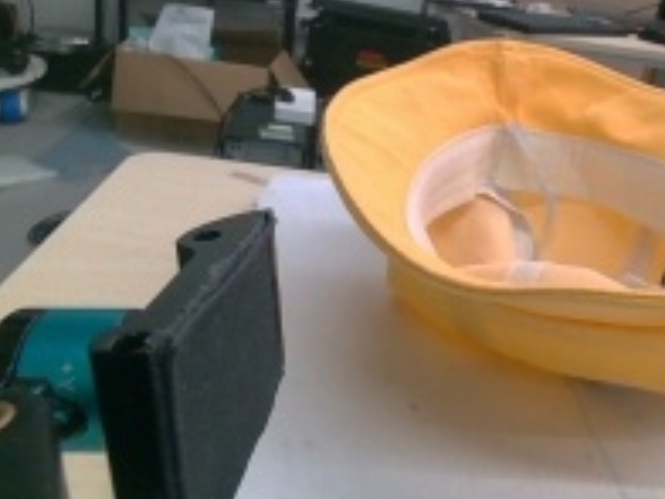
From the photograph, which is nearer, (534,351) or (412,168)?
(534,351)

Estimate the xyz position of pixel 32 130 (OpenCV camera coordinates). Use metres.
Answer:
(-0.957, -0.387, 2.534)

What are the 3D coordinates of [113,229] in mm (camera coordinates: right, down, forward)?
(-110, -11, 399)

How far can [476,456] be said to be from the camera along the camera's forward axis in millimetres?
228

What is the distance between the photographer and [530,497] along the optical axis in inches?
8.38

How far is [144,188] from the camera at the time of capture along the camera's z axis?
45.2 cm

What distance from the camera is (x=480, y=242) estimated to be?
321 millimetres

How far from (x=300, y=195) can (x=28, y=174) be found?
195.0cm

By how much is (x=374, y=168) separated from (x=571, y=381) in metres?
0.109

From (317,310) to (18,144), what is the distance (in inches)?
91.75

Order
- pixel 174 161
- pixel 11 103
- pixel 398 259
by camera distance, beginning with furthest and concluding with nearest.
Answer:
pixel 11 103 → pixel 174 161 → pixel 398 259

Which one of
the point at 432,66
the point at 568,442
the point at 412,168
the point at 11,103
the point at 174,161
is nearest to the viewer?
the point at 568,442

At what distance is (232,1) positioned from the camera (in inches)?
116.87

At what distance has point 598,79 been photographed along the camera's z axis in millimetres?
354

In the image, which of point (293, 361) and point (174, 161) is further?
point (174, 161)

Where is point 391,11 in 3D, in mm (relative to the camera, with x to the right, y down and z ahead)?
(232, -913, 2800)

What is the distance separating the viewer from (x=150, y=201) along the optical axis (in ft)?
1.427

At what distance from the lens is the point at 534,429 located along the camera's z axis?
0.241m

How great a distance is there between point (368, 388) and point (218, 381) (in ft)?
0.588

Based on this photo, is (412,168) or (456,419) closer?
(456,419)

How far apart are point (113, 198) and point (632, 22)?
1697 millimetres

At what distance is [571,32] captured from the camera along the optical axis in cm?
146.8

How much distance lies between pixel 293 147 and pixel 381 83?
122.5cm
